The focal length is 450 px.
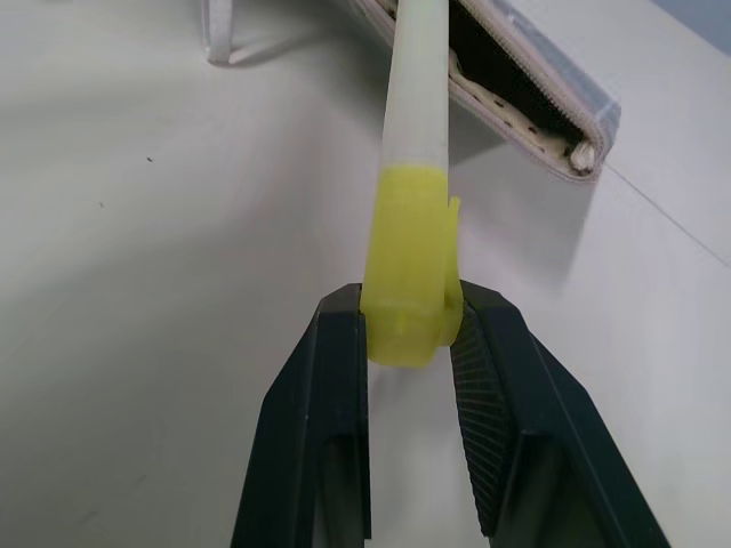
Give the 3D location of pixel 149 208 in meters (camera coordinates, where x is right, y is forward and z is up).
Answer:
(-0.069, 0.146, 0.021)

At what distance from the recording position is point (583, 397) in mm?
64

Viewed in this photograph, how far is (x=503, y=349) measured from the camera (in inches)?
2.71

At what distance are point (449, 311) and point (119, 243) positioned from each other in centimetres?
10.6

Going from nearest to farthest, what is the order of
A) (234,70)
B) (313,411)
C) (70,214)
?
(313,411) → (70,214) → (234,70)

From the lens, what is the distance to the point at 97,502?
0.099m

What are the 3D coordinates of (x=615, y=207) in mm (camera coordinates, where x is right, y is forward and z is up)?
(146, 256, 38)

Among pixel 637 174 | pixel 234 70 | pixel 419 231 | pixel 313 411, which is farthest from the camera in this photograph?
pixel 637 174

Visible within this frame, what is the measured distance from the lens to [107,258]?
0.133 metres

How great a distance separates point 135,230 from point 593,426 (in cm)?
13.4

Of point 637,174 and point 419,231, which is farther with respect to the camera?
point 637,174

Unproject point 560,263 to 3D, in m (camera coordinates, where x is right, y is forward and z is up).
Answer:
(0.091, 0.205, 0.005)

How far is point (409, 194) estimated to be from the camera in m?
0.090

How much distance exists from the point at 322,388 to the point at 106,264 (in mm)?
99

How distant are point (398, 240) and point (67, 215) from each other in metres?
0.109

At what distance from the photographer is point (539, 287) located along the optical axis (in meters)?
0.190

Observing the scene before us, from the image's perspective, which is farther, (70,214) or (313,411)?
(70,214)

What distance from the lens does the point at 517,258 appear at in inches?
7.64

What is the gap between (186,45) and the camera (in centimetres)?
19.2

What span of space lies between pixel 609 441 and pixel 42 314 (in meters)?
0.132

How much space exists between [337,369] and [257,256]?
0.091 metres

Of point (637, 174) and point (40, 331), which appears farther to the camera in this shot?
point (637, 174)

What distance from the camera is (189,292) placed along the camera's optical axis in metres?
0.134
